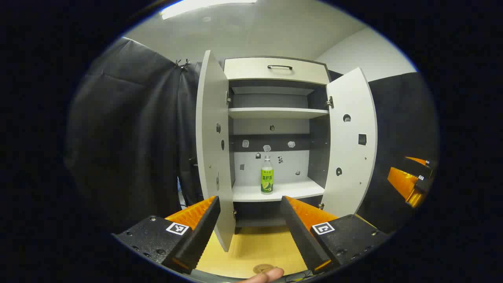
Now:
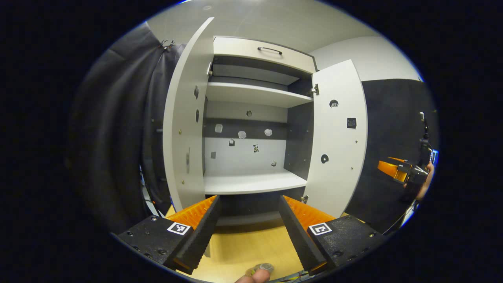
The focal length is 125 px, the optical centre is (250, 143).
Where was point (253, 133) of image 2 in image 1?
[277, 146]
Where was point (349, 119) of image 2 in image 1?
[360, 135]
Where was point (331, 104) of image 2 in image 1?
[345, 119]
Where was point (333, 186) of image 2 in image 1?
[344, 197]
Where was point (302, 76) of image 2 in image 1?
[316, 87]
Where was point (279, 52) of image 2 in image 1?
[290, 68]
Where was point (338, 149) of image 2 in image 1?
[350, 164]
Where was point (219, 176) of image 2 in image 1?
[247, 185]
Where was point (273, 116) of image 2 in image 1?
[295, 128]
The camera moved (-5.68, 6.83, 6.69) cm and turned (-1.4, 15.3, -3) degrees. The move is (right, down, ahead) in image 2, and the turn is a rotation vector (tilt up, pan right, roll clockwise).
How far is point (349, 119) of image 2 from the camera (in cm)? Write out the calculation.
In image 1: (360, 135)
Lens distortion: too large to triangulate
Depth by eye: about 31.9 cm
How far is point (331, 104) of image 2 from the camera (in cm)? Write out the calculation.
In image 1: (345, 119)
Lens distortion: too large to triangulate
Depth by eye: about 39.1 cm
